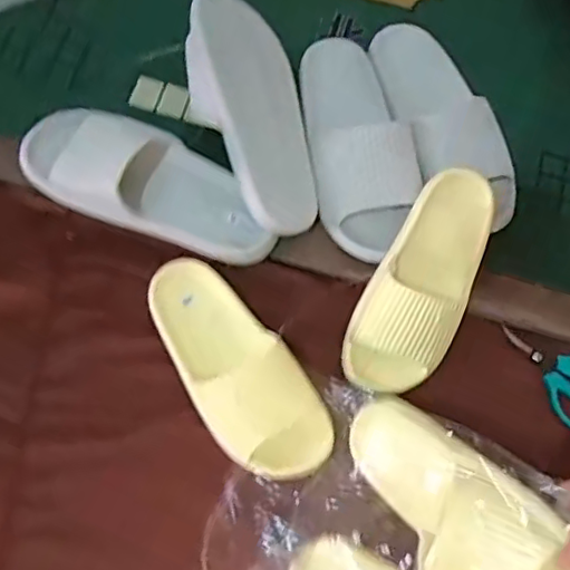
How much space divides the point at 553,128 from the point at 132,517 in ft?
2.092

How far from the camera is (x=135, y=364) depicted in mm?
667

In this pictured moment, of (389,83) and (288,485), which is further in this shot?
(389,83)

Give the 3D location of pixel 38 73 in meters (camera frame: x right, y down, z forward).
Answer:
(-0.278, -0.240, 0.782)

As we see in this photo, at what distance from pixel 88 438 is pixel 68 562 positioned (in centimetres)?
11.1

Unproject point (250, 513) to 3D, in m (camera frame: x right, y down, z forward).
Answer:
(-0.032, 0.216, 0.621)

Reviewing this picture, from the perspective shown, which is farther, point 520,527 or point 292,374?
point 292,374

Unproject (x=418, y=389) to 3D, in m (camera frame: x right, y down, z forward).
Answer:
(0.139, 0.109, 0.674)

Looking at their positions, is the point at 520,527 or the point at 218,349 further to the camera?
the point at 218,349

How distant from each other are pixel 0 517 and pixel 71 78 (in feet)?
1.555

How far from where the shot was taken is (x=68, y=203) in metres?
0.707

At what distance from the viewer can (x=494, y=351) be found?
0.690 meters

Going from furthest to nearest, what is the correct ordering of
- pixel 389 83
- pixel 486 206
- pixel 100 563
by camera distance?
pixel 389 83, pixel 486 206, pixel 100 563

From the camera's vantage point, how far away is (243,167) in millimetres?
680

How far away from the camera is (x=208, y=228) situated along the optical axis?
2.252ft

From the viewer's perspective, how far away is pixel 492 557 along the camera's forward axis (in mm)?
486

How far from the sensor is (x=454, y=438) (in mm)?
553

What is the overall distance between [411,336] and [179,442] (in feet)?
0.811

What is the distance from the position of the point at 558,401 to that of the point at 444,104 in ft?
1.129

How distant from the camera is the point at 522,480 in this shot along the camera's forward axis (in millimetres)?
514

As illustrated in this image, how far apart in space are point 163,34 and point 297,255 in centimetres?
30.6

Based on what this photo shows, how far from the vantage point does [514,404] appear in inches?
26.53

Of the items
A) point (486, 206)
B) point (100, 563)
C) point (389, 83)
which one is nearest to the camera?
point (100, 563)
